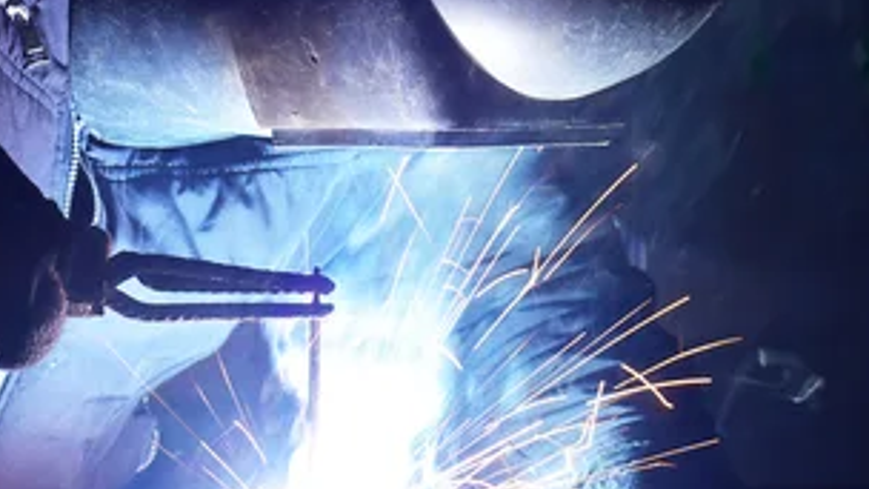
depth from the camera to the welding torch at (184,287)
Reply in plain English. The range from the camera to the welding torch at (184,287) is 26 in.
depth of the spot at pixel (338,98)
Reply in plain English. The range from the camera to the spot at pixel (338,98) is 34 in.
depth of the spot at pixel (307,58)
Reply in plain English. The range from the camera to the spot at pixel (307,58) is 33 in.
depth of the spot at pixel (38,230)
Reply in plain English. The range from the camera to the spot at pixel (38,230) is 24 in.
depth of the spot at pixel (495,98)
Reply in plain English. The range from the camera to the spot at pixel (495,98) is 34 in.
